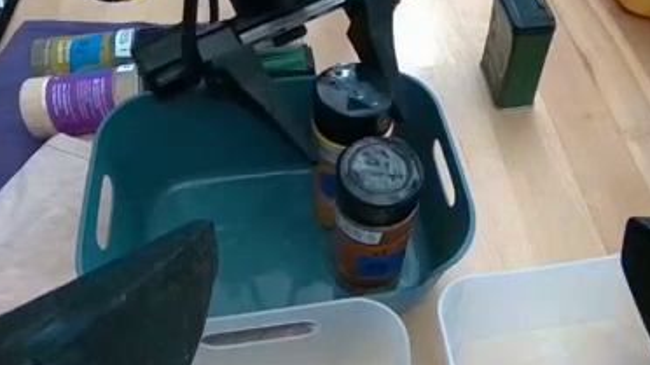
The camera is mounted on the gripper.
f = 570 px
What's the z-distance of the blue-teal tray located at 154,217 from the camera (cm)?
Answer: 39.1
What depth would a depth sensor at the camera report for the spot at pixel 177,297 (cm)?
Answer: 9.3
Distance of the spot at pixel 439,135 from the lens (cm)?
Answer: 34.2
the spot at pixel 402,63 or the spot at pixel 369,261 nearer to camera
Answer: spot at pixel 369,261
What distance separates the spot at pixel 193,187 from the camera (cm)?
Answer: 40.8
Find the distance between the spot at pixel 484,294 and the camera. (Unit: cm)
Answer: 29.6
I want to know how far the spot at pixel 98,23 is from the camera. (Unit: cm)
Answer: 55.0
